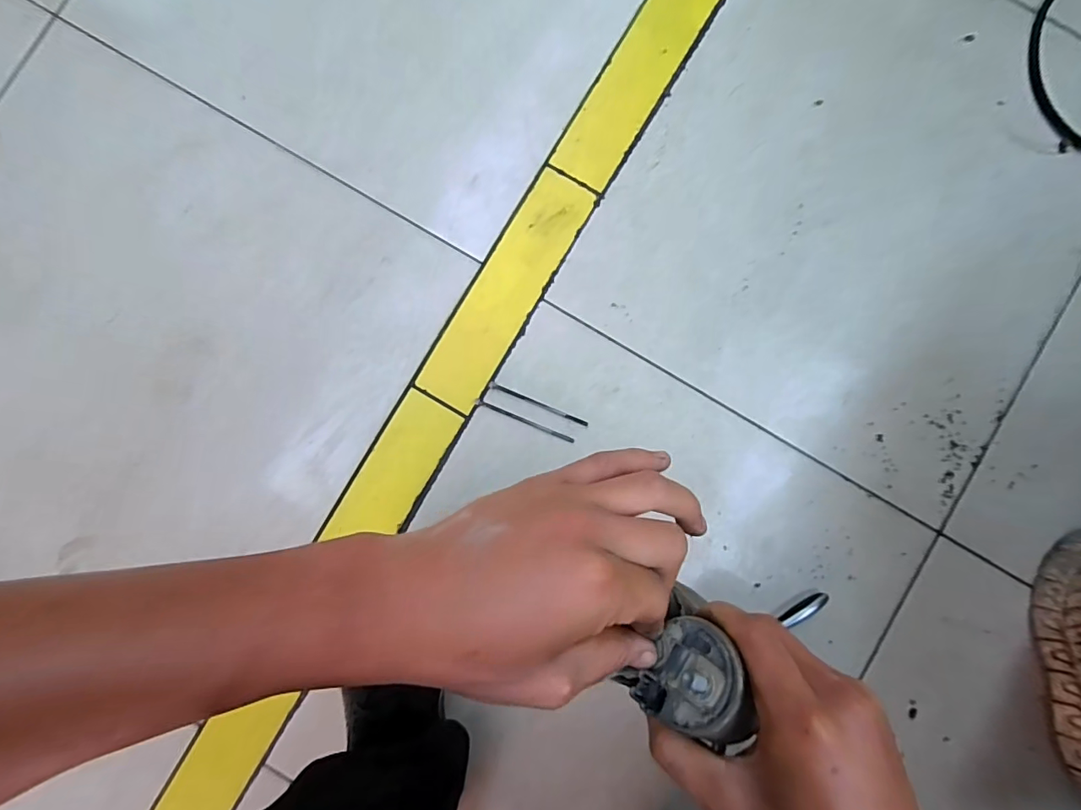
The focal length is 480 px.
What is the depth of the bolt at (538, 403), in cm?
55.3
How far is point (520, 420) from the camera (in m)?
0.548
